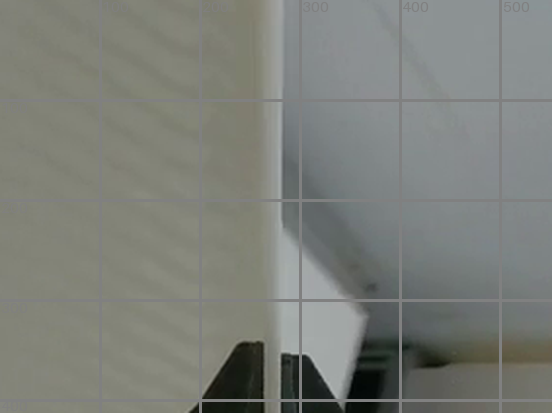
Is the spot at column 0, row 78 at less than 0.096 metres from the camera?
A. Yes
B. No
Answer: B. No
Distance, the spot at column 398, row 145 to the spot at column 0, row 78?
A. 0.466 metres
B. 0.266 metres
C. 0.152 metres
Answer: A. 0.466 metres
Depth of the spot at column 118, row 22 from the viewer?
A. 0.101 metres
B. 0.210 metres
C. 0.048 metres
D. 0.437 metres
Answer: B. 0.210 metres
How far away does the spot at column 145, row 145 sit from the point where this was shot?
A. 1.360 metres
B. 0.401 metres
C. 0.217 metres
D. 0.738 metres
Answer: C. 0.217 metres
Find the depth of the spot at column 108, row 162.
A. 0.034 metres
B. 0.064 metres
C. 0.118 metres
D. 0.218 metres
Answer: D. 0.218 metres
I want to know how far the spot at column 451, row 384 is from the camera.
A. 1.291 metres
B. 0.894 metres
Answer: B. 0.894 metres
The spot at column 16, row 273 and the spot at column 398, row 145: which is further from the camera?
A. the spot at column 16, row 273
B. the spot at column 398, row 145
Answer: B. the spot at column 398, row 145
